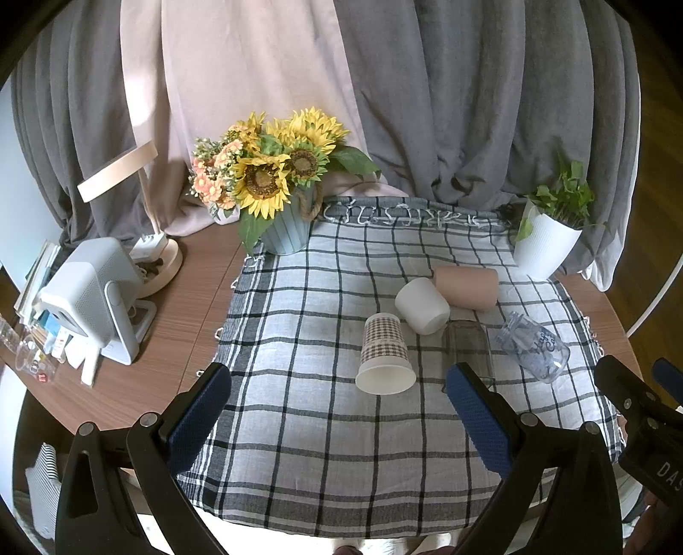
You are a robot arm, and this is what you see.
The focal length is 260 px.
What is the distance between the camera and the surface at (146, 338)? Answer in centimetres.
Roughly 38.5cm.
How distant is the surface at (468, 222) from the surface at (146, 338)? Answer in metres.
About 0.739m, straight-line.
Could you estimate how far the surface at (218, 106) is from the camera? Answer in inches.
I'd say 14.9in.
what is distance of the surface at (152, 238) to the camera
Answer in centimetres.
Roughly 49.3cm from the viewpoint.
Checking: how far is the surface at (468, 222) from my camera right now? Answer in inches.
The depth is 22.3in.
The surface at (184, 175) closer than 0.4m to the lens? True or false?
False
